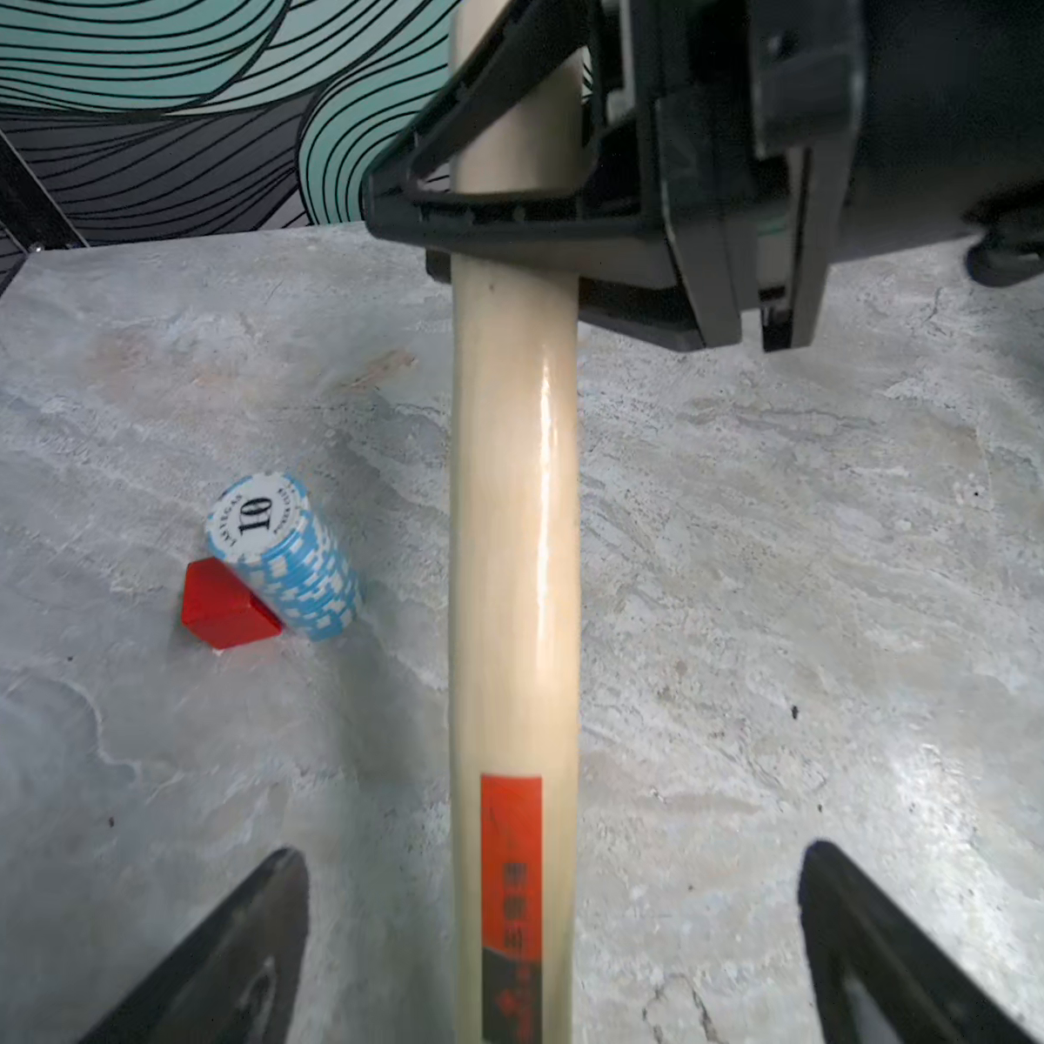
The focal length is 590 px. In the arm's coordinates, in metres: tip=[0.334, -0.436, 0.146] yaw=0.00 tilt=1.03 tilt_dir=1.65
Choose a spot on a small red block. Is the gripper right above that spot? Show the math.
Small red block: pixel (223, 605)
Spot straight below the gripper: (581, 881)
Gap right in the picture ~ -0.163 m
Gap up in the picture ~ 0.105 m
Picture right, in the arm's axes = (cos(yaw), sin(yaw)) = (cos(0.00), sin(0.00)) = (1.000, 0.000)
Picture up, in the arm's axes = (-sin(yaw), cos(yaw)) = (0.000, 1.000)
Move = gap right * picture right + gap up * picture up = -0.163 * (1.000, 0.000) + 0.105 * (0.000, 1.000) = (-0.163, 0.105) m
Target = tip + move = (0.334, -0.436) + (-0.163, 0.105) = (0.171, -0.331) m
Distance to move = sqrt((-0.163)**2 + 0.105**2) = 0.194 m
Lined up (within 0.02 m)? 0.194 >= 0.02, so no
